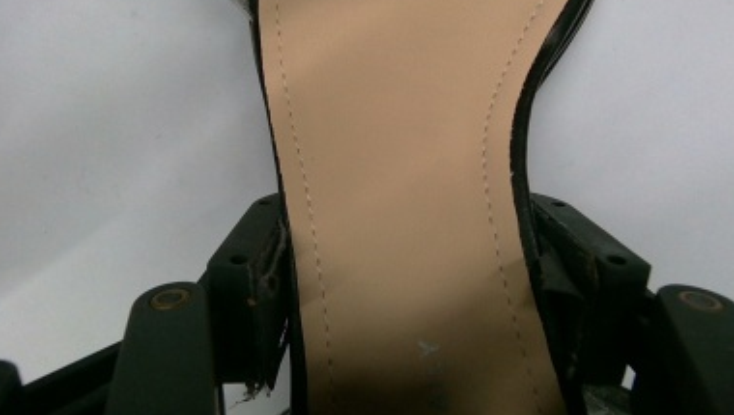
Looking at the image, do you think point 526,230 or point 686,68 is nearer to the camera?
point 526,230

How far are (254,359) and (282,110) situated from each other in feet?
0.15

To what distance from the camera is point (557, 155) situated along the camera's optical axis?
4.30 inches

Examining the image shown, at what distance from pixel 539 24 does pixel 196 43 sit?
3.43 inches

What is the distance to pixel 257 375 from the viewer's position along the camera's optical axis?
7.2 cm

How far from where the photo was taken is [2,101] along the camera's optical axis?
0.12 metres

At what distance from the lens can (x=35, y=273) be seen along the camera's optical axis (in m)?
0.12

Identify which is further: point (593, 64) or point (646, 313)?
point (593, 64)

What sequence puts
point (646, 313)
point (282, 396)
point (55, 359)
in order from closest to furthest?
point (646, 313) → point (282, 396) → point (55, 359)

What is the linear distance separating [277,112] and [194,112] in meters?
0.05

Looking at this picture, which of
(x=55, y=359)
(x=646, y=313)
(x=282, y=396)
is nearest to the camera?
(x=646, y=313)

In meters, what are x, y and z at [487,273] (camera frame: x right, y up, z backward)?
(0.021, -0.011, -0.073)

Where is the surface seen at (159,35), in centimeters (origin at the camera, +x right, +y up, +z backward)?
(-5.7, 4.7, -11.3)

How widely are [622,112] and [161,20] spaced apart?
126 mm

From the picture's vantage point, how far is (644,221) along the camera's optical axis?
10.9 cm

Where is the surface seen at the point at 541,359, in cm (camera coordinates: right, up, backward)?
(2.9, -2.5, -6.9)

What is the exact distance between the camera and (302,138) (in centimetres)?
8.0

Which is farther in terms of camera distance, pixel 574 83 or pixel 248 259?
pixel 574 83

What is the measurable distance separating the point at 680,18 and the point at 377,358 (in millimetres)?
114

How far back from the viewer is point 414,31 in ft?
0.26

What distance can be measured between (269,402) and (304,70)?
7.7cm

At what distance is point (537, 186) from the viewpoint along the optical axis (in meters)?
0.11

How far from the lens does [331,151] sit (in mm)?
79
